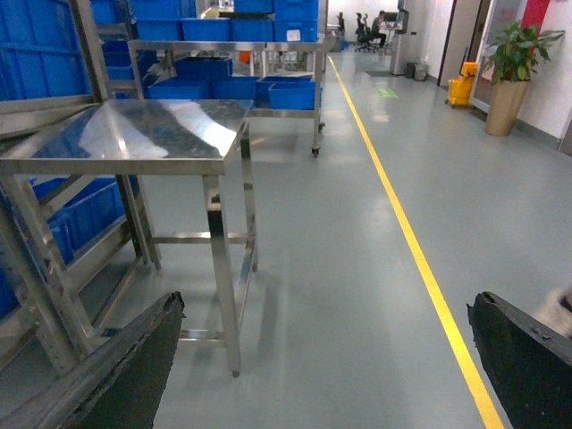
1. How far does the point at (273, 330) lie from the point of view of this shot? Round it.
140 cm
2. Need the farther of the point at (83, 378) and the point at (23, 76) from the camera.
the point at (23, 76)
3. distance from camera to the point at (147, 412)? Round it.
8 cm
